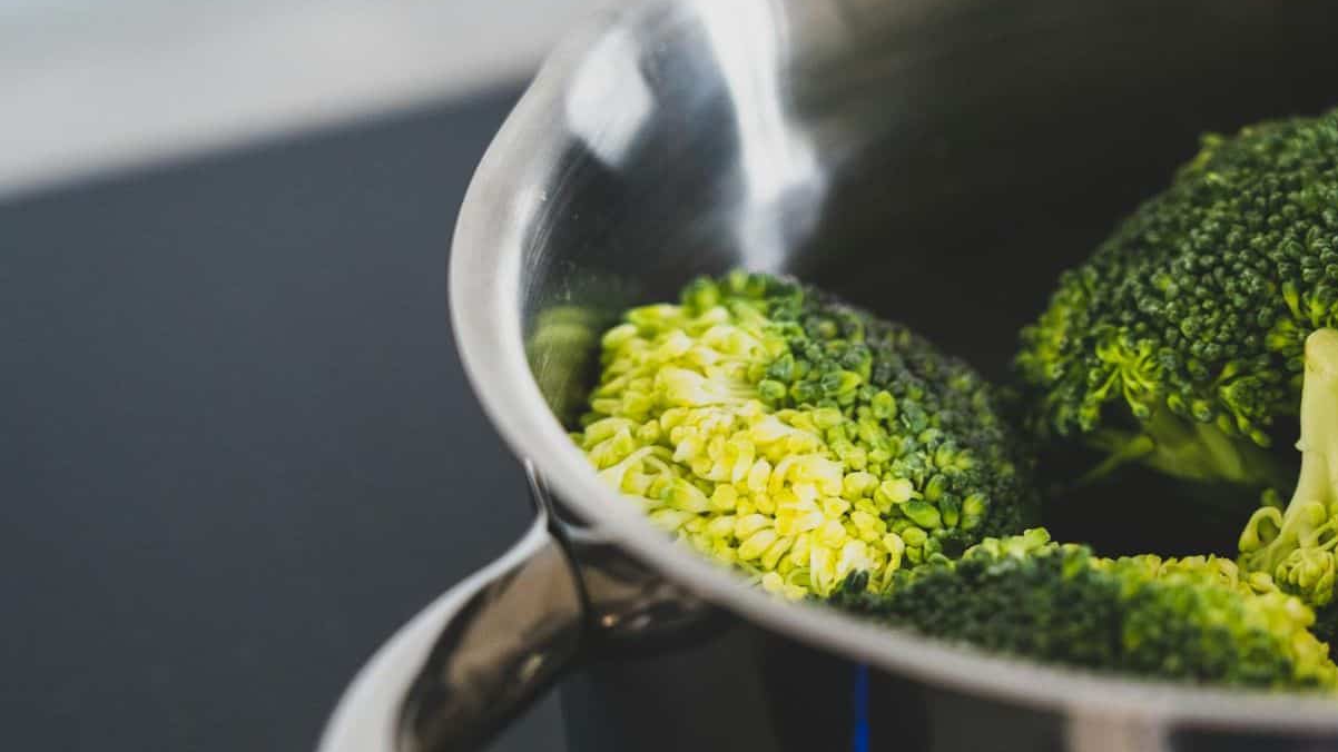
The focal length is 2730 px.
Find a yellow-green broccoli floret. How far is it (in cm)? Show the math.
Position in the image: (800, 436)
Opposite edges: (601, 379), (1032, 501)
Apparent size = sqrt((1032 - 601)^2 + (501 - 379)^2) = 448 px
Physical size: about 5.5 cm
Depth = focal length * physical size / apparent size = 2730 * 5.5 / 448 = 33.5 cm
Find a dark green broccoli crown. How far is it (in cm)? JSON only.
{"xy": [1107, 611], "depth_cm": 28.3}
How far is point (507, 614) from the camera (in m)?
0.28
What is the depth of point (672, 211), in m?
0.37
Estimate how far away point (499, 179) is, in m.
0.32
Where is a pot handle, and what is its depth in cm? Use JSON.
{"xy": [459, 711], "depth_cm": 27.3}
